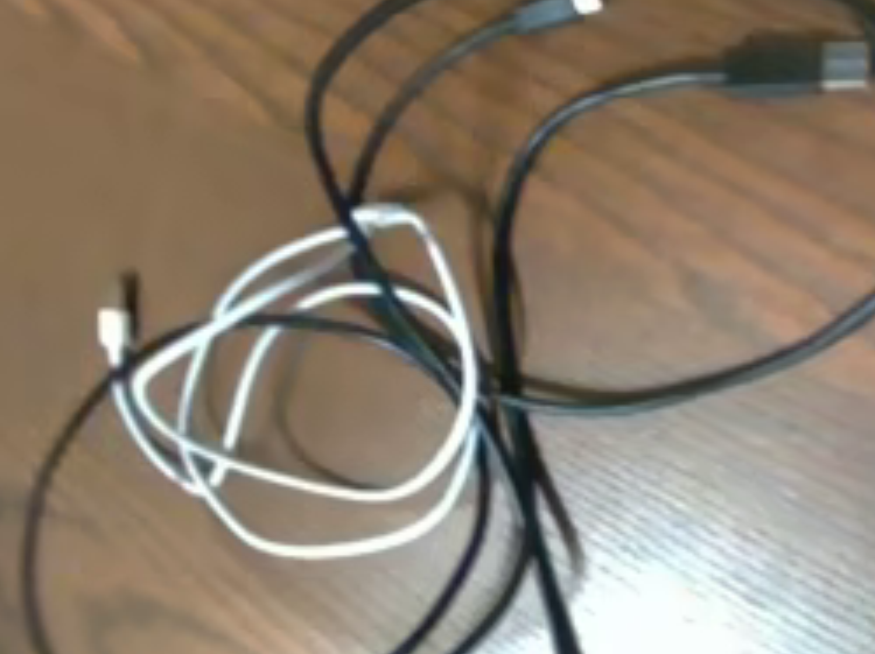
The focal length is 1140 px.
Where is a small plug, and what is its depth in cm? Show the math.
Pixel: (778, 64)
Opposite edges: (722, 66), (869, 66)
Size in the image = 869 − 722 = 147 px
Actual size ≈ 4.0 cm
Distance from the camera = focal length × actual size ÷ size in the image = 1140 × 4.0 ÷ 147 = 31.0 cm
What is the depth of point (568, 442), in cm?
35.8
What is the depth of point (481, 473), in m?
0.37
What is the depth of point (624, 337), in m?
0.35
